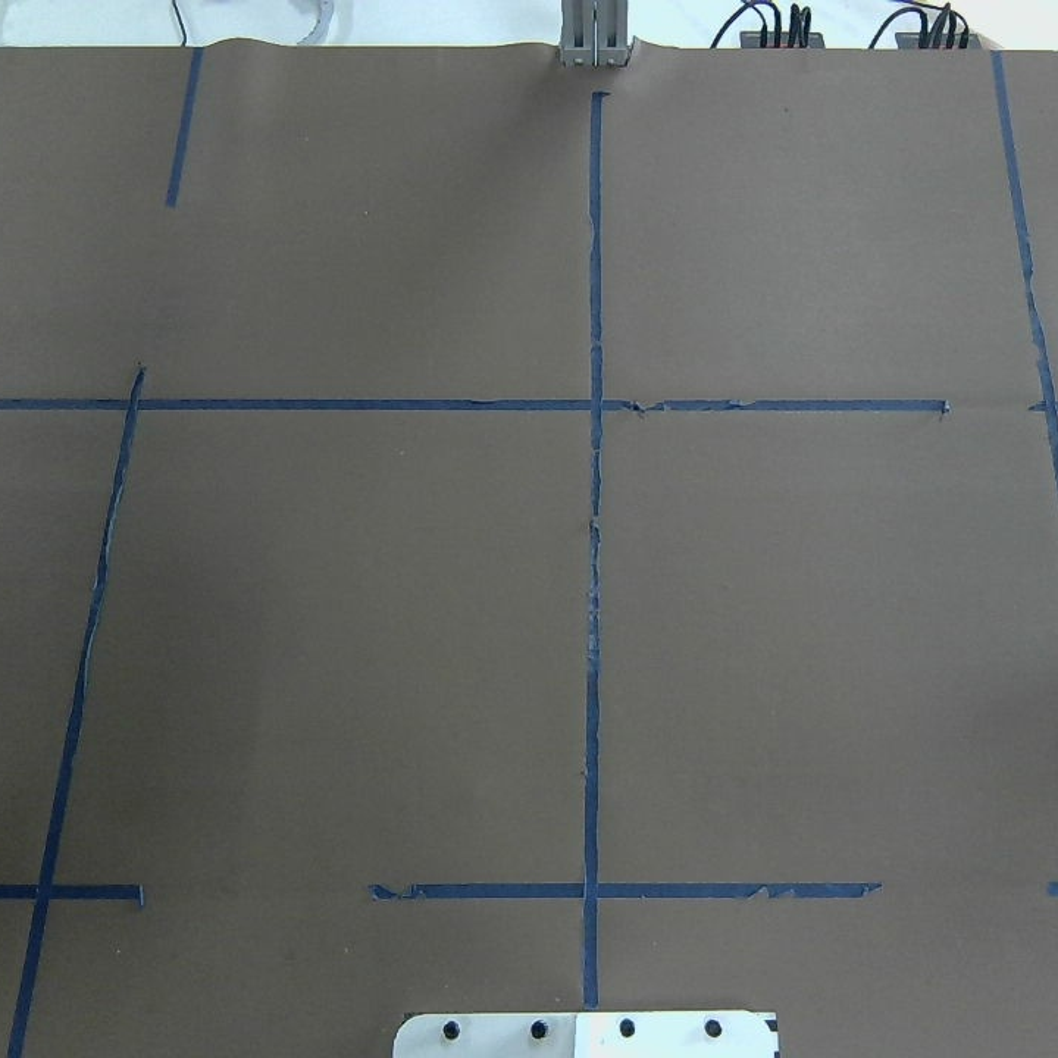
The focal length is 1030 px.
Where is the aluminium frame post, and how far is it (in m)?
(592, 33), 0.989 m
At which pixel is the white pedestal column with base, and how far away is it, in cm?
(509, 1033), 71.0 cm
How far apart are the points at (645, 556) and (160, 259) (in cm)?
52.5
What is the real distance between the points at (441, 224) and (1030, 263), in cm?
55.0
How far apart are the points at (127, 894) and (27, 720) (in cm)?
15.9
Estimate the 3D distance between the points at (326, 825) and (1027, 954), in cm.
52.1
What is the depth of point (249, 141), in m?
0.99
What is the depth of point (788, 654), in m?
0.82
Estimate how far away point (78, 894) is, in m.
0.76
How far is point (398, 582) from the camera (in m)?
0.84
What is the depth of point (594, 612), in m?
0.83
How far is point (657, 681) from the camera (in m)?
0.82
